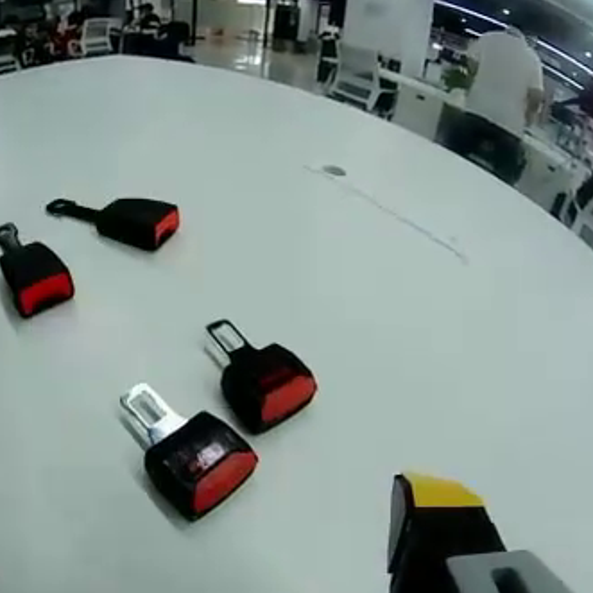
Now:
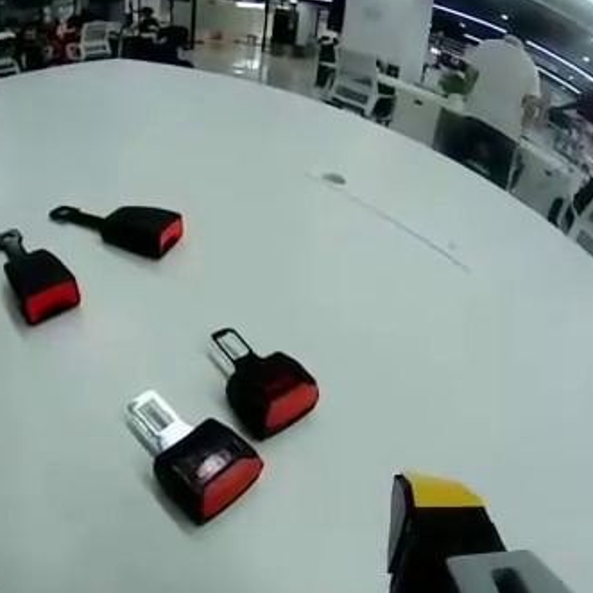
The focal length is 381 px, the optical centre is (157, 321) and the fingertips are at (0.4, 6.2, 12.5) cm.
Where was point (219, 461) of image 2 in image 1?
[212, 455]
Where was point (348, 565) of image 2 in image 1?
[347, 562]
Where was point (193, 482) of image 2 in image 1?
[184, 476]
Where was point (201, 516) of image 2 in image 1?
[193, 512]
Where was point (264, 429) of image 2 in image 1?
[259, 422]
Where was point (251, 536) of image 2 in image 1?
[247, 532]
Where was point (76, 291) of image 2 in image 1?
[70, 283]
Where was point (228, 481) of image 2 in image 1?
[221, 475]
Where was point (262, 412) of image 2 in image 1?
[257, 406]
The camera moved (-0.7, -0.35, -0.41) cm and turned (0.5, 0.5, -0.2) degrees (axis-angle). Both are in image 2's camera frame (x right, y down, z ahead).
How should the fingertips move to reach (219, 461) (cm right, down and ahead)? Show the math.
Same point in image 1: (212, 455)
Lens distortion: too large to triangulate
Depth by eye ≈ 20.6 cm
Right of the camera ≈ 3.5 cm
Down from the camera ≈ 8.0 cm
Offset = (right, down, depth) - fingertips = (3.5, 8.0, 20.6) - (0.4, 6.2, 12.5) = (3.1, 1.8, 8.1) cm
If I closed now, would that point be between the fingertips? no
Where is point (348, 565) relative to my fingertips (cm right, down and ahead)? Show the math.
Same point in image 1: (347, 562)
Lens distortion: too large to triangulate
Depth by eye ≈ 17.6 cm
Right of the camera ≈ 11.7 cm
Down from the camera ≈ 14.9 cm
Offset = (right, down, depth) - fingertips = (11.7, 14.9, 17.6) - (0.4, 6.2, 12.5) = (11.3, 8.7, 5.1) cm
If I closed now, would that point be between the fingertips? no
